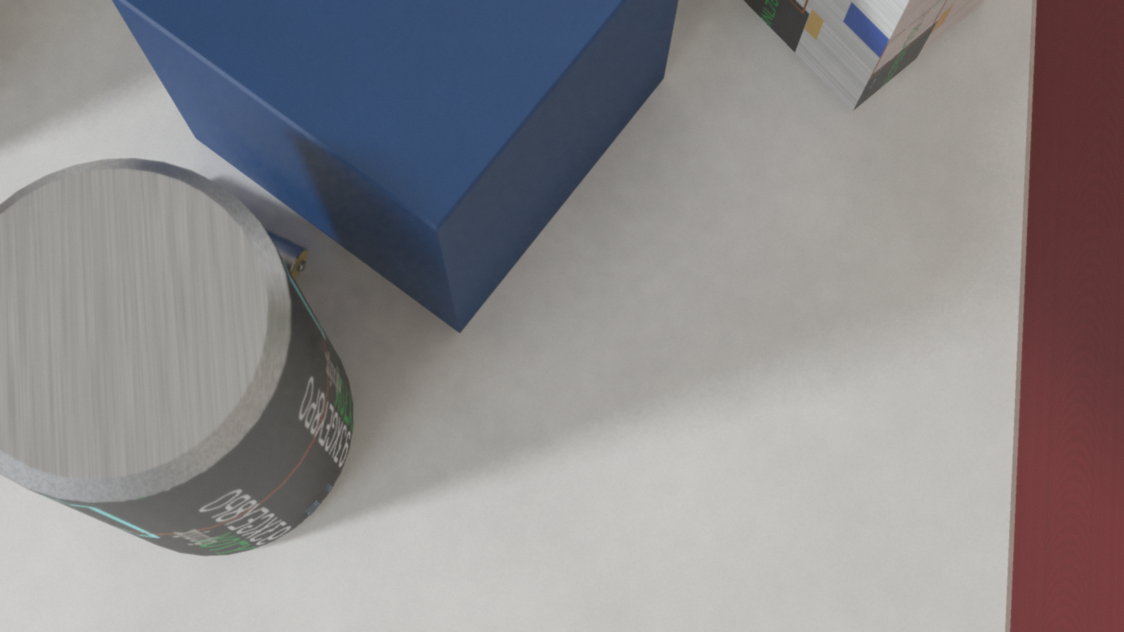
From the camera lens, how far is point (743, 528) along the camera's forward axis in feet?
1.291

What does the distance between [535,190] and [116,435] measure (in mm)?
135

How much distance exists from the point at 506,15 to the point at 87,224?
0.106 meters

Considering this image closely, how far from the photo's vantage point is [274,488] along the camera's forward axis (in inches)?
13.37

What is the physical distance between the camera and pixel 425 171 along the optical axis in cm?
32.4

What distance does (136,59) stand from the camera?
1.407 feet

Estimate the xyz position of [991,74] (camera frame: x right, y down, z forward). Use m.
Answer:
(0.129, -0.073, 0.431)

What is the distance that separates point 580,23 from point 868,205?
4.94 inches

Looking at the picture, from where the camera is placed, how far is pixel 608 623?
386mm

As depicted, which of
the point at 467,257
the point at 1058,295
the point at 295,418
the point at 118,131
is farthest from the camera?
the point at 1058,295

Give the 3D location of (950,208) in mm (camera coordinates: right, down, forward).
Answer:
(113, -31, 419)

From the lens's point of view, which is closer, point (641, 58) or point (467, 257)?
point (467, 257)

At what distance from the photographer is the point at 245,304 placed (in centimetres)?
29.5

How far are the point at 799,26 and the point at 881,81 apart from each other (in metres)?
0.030

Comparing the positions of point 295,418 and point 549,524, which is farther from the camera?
point 549,524

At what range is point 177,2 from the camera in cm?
33.4

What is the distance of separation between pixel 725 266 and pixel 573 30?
0.105 metres

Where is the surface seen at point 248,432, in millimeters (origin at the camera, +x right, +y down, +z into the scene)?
(-64, 24, 293)

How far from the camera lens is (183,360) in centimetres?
29.2

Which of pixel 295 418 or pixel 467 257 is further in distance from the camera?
pixel 467 257

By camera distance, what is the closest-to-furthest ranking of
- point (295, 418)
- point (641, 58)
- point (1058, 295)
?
point (295, 418) → point (641, 58) → point (1058, 295)

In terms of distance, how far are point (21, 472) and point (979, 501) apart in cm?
24.9

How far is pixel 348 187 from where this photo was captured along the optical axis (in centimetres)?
34.2
